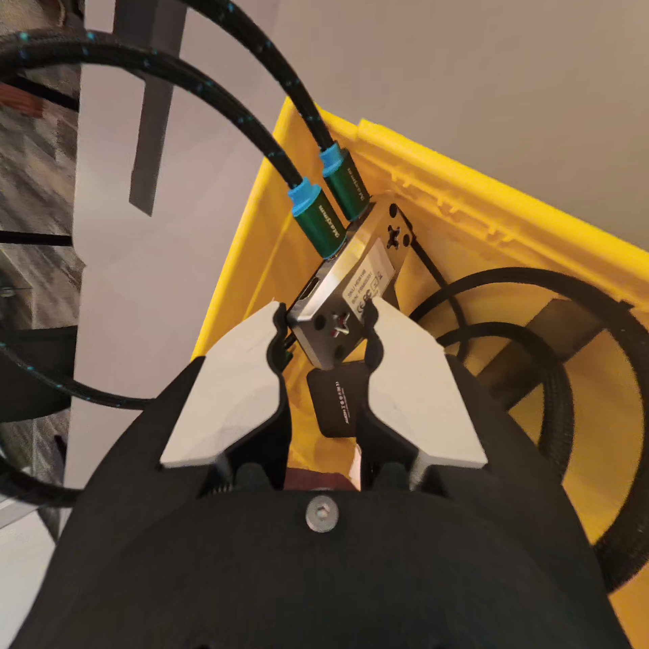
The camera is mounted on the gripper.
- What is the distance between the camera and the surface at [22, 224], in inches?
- 87.5 in
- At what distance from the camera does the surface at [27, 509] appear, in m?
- 3.358 m
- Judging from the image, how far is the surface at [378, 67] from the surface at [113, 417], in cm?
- 62.2 cm
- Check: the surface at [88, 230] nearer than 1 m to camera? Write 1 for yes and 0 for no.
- 1
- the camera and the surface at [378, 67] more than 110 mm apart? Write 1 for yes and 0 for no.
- 1
